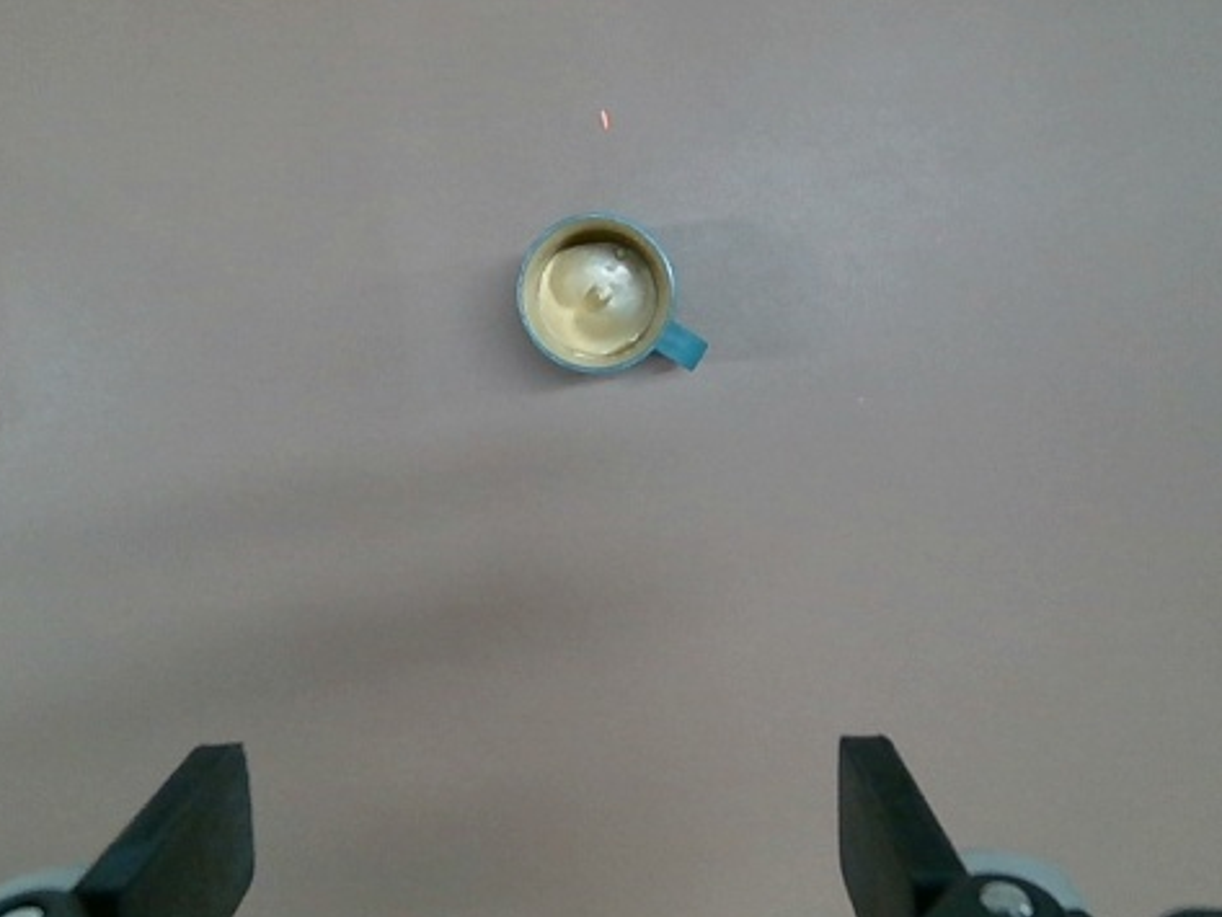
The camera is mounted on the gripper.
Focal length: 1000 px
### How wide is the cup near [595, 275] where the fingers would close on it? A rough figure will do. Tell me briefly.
I'd put it at 4 inches.

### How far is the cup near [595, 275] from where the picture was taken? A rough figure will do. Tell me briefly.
It's roughly 24 inches from the lens.

